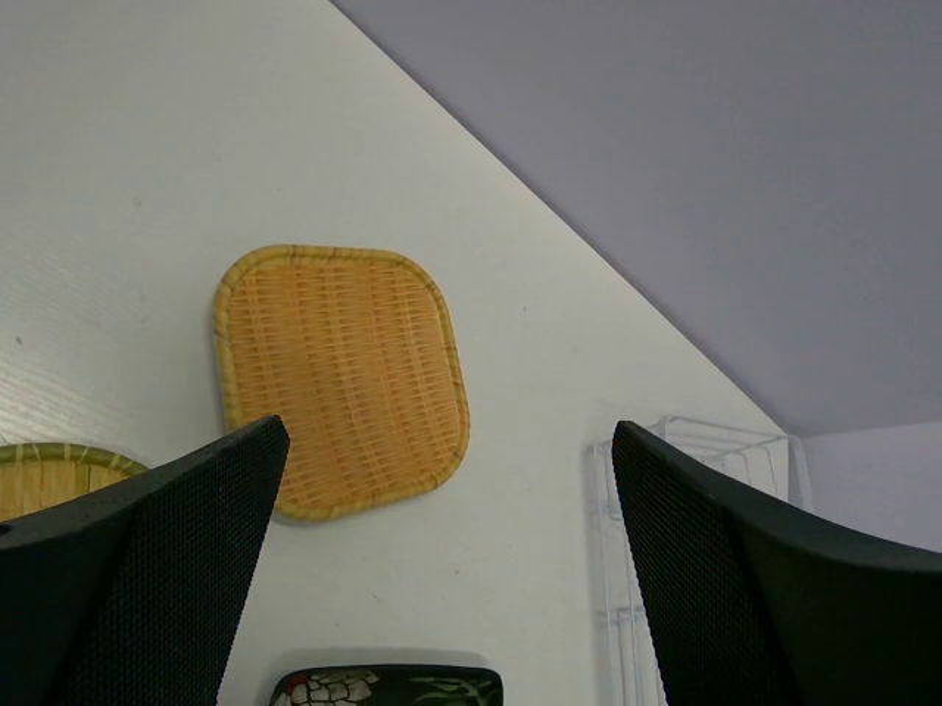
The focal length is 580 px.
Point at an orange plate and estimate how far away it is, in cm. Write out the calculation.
Position in the image: (339, 375)
Endpoints: (315, 246), (365, 509)
Apparent size = √((365 - 315)² + (509 - 246)²) = 268 px
True size ≈ 19.8 cm
Depth = focal length · true size / apparent size = 580 · 19.8 / 268 = 42.9 cm
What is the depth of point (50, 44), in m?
0.368
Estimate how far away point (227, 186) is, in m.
0.422
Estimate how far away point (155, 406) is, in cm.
36.0
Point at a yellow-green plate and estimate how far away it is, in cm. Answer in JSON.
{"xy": [59, 474], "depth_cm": 30.9}
